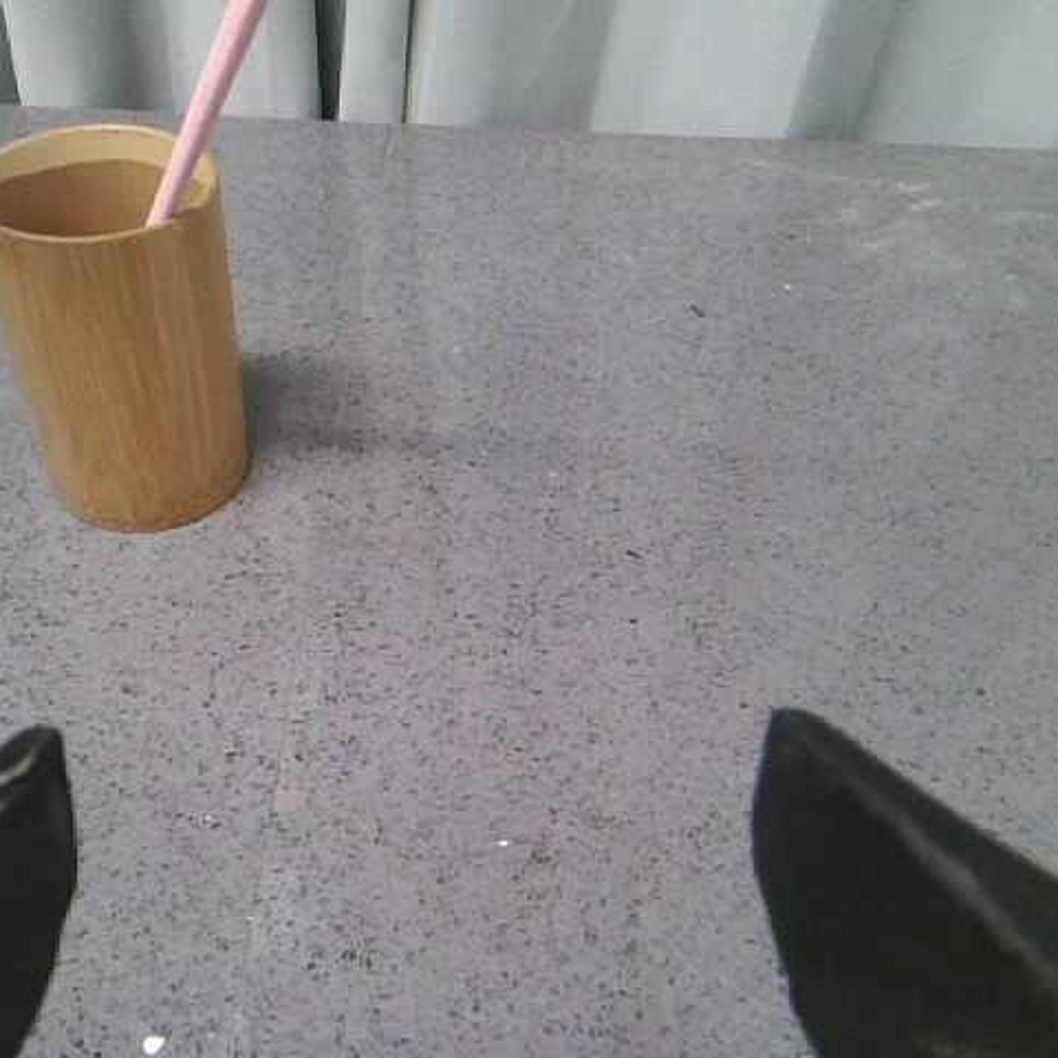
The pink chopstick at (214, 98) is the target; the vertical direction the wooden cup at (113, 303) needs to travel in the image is up.
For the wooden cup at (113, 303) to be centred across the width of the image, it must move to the right.
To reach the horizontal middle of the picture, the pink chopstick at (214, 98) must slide right.
